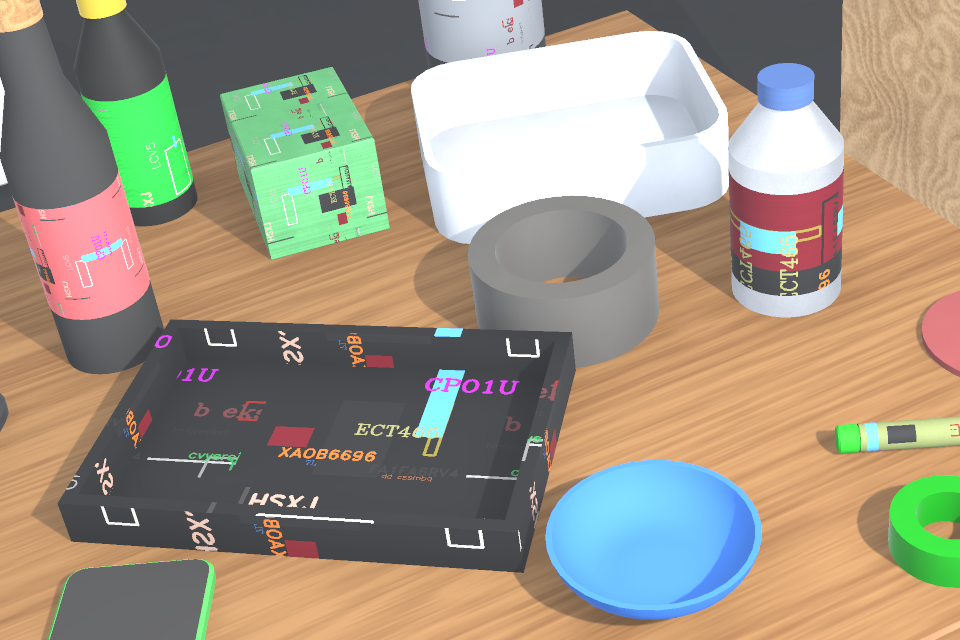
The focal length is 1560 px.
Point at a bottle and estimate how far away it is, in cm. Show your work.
Location: (72, 204)
Opposite edges: (14, 201), (117, 166)
Apparent span = sqrt((117 - 14)^2 + (201 - 166)^2) = 109 px
Physical span ≈ 5.9 cm
Depth = focal length * physical span / apparent span = 1560 * 5.9 / 109 = 84.4 cm
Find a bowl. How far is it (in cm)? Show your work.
Location: (654, 539)
Opposite edges: (546, 540), (760, 540)
Apparent span = 760 - 546 = 214 px
Physical span ≈ 9.9 cm
Depth = focal length * physical span / apparent span = 1560 * 9.9 / 214 = 72.2 cm
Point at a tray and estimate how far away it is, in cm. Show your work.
Location: (331, 444)
Opposite edges: (107, 422), (553, 453)
Apparent span = sqrt((553 - 107)^2 + (453 - 422)^2) = 447 px
Physical span ≈ 24.2 cm
Depth = focal length * physical span / apparent span = 1560 * 24.2 / 447 = 84.5 cm
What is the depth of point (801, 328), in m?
0.880
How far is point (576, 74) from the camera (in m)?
1.103
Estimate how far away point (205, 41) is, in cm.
282.3
